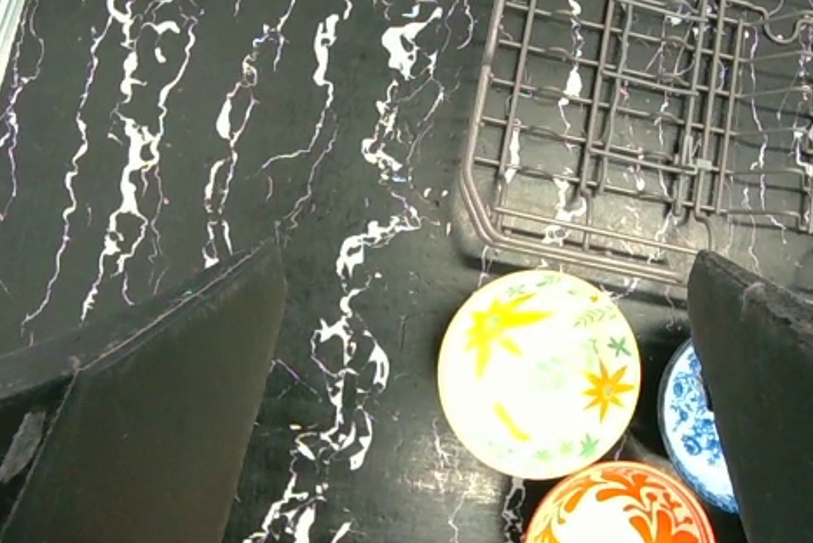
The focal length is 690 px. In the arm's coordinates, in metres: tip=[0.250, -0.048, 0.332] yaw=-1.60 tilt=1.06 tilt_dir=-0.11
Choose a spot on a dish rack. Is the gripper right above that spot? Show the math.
Dish rack: at (730, 9)
Going straight down, the gripper lands at: (428, 288)
Gap right in the image ≈ 0.225 m
Gap up in the image ≈ 0.210 m
Image right, in the arm's axes = (cos(yaw), sin(yaw)) = (cos(-1.60), sin(-1.60)) = (-0.029, -1.000)
Image up, in the arm's axes = (-sin(yaw), cos(yaw)) = (1.000, -0.029)
Move = gap right × image right + gap up × image up = 0.225 × (-0.029, -1.000) + 0.210 × (1.000, -0.029) = (0.203, -0.231) m
New position = tip + move = (0.250, -0.048) + (0.203, -0.231) = (0.453, -0.279) m
Length of the move = √(0.203² + (-0.231)²) = 0.308 m
Lined up (within 0.02 m)? 0.308 ≥ 0.02, so no
